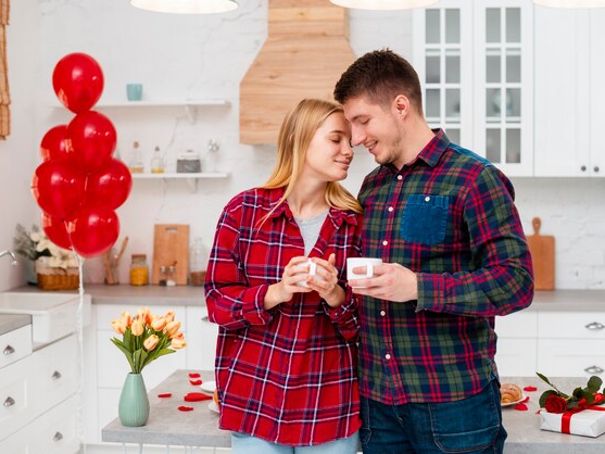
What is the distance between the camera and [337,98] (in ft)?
7.49

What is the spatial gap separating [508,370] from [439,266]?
2.31m

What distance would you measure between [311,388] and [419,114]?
29.7 inches

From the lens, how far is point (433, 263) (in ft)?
6.92

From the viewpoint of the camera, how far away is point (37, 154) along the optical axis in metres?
5.02

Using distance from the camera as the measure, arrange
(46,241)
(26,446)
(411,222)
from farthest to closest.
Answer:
(46,241) → (26,446) → (411,222)

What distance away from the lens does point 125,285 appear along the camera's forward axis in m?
4.93

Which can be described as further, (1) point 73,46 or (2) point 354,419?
(1) point 73,46

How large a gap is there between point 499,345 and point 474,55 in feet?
4.67

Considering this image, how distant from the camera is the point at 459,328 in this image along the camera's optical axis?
2.12 metres

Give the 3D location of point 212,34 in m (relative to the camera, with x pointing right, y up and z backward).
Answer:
(-0.50, 1.08, -4.89)

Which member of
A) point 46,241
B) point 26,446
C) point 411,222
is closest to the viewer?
point 411,222

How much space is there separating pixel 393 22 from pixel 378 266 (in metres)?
3.09

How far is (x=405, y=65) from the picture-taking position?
2.24 metres

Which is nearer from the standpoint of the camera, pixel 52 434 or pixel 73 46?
pixel 52 434

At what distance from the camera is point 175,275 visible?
4.87 metres

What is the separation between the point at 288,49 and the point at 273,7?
239mm

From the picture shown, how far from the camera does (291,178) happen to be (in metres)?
2.27

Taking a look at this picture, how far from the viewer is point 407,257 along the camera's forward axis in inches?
83.5

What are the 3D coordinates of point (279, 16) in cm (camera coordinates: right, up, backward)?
(-12, 107, -446)

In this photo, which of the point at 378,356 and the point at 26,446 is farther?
the point at 26,446

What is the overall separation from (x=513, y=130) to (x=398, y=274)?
2.59 m

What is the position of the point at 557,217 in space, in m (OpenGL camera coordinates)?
(1.38, 0.05, -4.75)
